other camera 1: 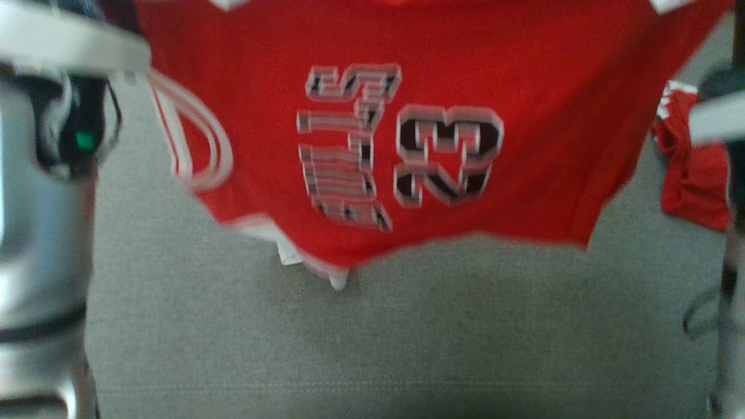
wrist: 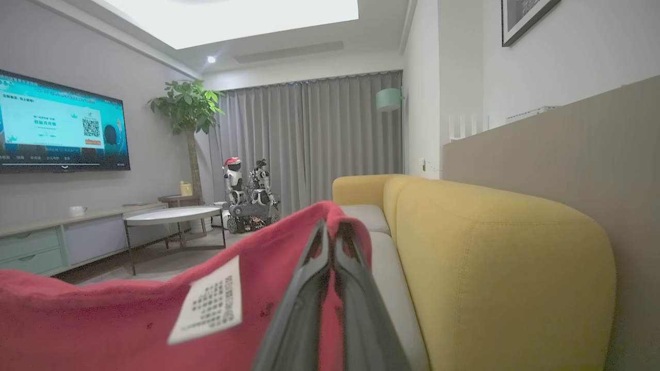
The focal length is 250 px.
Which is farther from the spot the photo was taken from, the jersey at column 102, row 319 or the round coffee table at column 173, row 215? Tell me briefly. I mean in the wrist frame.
I'd go with the round coffee table.
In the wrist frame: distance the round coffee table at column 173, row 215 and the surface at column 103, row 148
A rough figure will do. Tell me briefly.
Roughly 1.1 m.
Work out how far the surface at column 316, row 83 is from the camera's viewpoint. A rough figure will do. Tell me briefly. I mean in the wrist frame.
3.7 m or so.
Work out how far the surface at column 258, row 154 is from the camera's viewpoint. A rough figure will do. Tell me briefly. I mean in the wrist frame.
It's about 4.0 m away.
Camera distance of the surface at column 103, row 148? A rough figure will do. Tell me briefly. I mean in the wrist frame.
Depth: 2.3 m.
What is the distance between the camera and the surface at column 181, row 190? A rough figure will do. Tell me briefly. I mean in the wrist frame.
I'd say 3.1 m.
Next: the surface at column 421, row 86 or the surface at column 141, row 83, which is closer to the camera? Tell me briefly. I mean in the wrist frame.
The surface at column 421, row 86.
